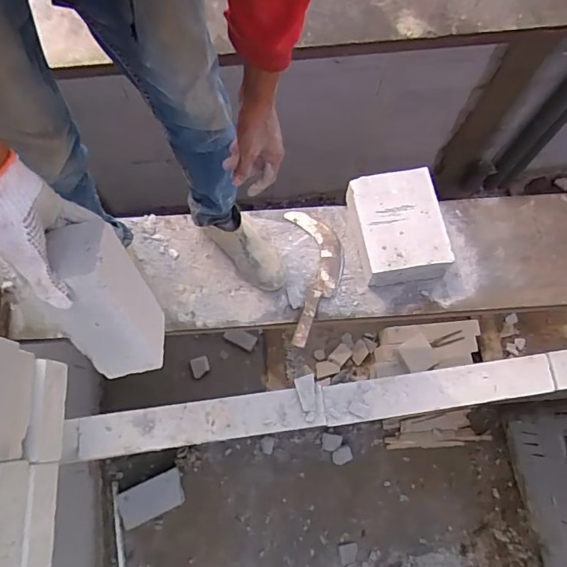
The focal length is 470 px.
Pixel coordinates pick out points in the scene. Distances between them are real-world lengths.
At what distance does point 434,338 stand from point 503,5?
66.74 inches

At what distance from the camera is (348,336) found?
2865 millimetres

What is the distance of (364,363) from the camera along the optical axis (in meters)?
2.759

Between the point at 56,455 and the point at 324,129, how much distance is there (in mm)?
1988

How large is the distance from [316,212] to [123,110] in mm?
1334

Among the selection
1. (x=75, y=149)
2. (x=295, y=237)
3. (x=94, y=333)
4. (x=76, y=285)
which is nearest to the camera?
(x=76, y=285)

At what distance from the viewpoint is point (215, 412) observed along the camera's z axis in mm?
1165

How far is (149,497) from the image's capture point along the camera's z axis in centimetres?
251.3

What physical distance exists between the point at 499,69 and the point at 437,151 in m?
0.530

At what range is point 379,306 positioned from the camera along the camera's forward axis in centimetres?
112.1

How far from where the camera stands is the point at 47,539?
0.925 metres

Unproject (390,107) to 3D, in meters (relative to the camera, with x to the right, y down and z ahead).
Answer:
(0.539, -0.881, 2.350)

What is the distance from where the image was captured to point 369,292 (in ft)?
3.711

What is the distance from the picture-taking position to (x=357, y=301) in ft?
3.707

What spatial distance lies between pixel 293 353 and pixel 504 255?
5.994ft

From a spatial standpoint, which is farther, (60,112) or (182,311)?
(182,311)

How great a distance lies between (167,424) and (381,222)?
2.308 feet

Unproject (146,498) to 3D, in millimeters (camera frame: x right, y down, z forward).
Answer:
(-708, 1123, 2509)

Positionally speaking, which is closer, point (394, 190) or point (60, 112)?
point (60, 112)

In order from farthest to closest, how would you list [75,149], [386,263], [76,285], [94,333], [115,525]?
[115,525] > [386,263] > [75,149] > [94,333] > [76,285]

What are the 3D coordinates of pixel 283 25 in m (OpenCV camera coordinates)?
(0.000, -0.280, 0.515)

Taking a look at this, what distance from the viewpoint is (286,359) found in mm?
2852

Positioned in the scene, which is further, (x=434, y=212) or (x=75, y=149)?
(x=434, y=212)
